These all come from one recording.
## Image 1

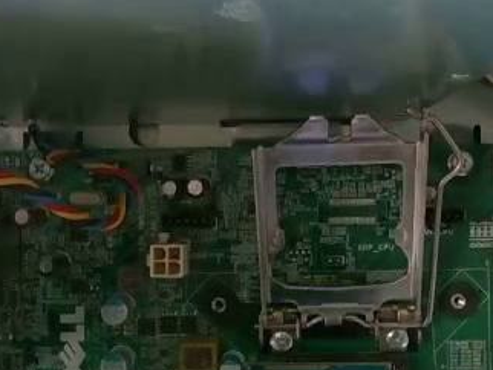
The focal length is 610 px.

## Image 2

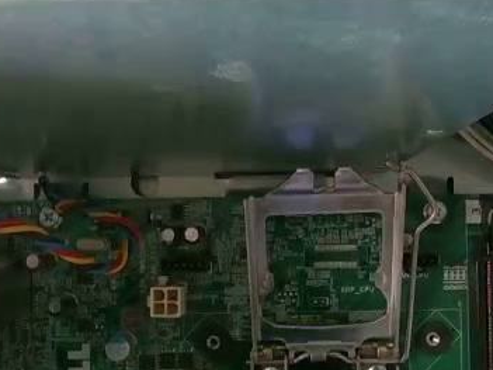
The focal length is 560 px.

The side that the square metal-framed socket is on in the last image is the right.
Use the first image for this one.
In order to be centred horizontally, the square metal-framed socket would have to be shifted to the left.
